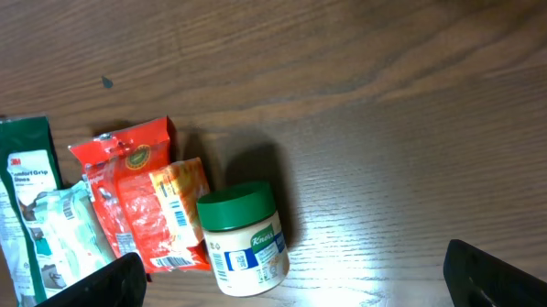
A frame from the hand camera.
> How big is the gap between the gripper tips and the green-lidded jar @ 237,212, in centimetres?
Roughly 14.2 centimetres.
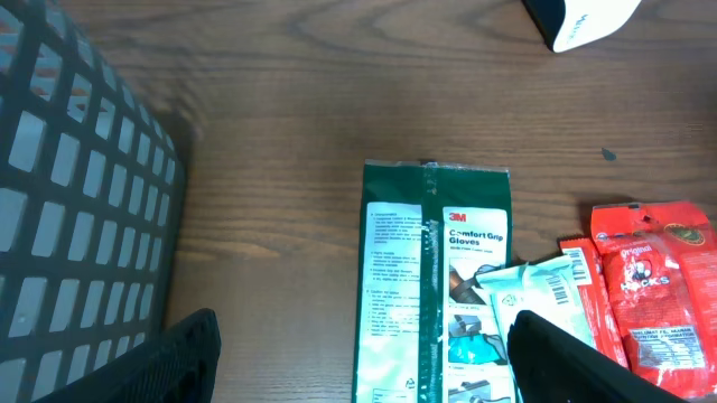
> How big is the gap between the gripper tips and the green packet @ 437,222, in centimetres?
Roughly 24.7 centimetres.
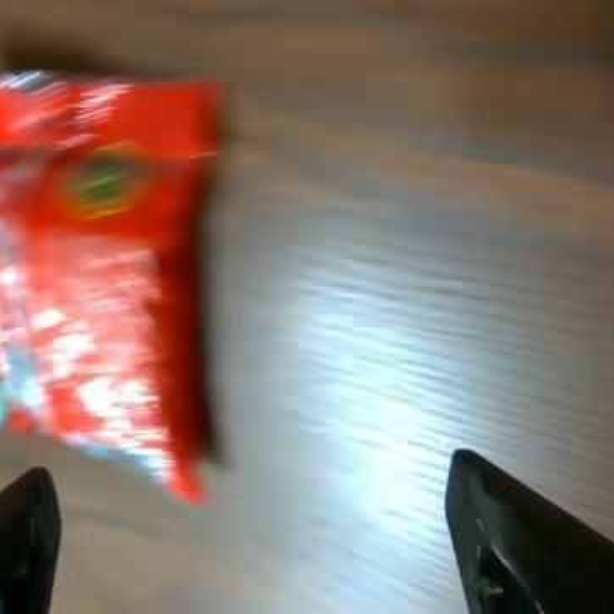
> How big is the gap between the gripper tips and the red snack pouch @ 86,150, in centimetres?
Roughly 14.6 centimetres.
